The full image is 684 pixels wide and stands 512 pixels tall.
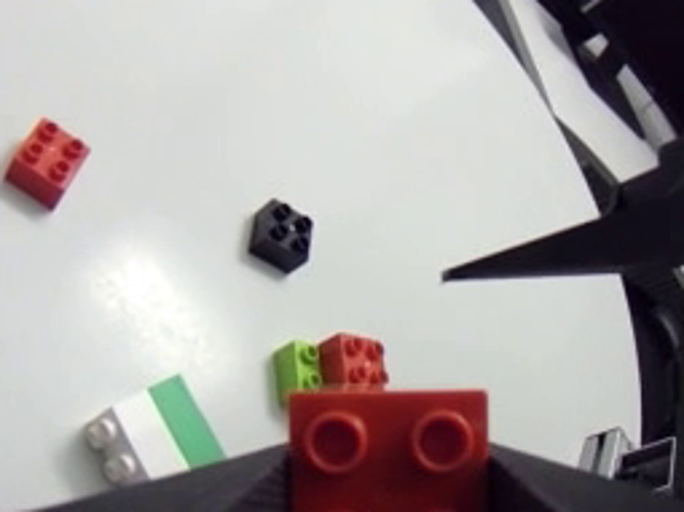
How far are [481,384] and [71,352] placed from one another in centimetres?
31.4

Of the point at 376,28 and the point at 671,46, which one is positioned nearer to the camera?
the point at 376,28

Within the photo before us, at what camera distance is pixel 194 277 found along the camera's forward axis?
0.322 meters

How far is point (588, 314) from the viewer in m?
0.674

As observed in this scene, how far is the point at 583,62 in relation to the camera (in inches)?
51.70

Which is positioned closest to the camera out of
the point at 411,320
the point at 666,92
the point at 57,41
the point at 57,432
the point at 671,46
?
the point at 57,432

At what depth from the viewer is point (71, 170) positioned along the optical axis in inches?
10.73

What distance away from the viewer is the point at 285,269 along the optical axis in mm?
367

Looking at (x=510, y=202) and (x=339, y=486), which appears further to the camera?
(x=510, y=202)

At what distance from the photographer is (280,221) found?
1.187 feet

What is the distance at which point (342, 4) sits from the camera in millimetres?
588

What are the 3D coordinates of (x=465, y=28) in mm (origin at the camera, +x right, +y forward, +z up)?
(172, 822, 330)

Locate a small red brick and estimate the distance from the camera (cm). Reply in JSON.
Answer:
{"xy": [46, 159], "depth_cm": 26.5}

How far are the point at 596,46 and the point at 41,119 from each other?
153.3cm

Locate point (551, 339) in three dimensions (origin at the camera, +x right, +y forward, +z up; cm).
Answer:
(20.8, 57.7, -8.2)

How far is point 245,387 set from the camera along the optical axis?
1.024 feet

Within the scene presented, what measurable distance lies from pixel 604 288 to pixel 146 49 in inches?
25.09

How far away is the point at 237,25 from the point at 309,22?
9.8 cm

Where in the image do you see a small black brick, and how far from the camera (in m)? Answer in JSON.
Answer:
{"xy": [282, 231], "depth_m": 0.357}
